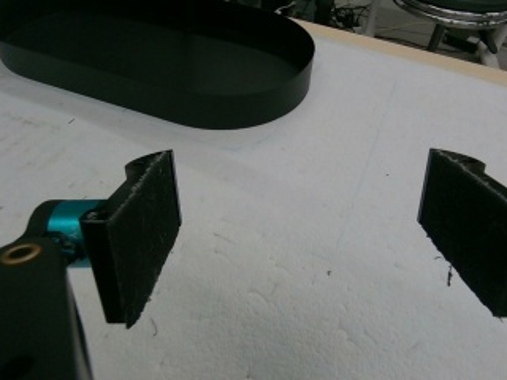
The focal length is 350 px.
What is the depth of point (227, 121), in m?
0.25
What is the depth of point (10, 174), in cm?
21.4
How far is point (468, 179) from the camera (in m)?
0.09
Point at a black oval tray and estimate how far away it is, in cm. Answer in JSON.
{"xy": [202, 62], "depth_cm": 31.7}
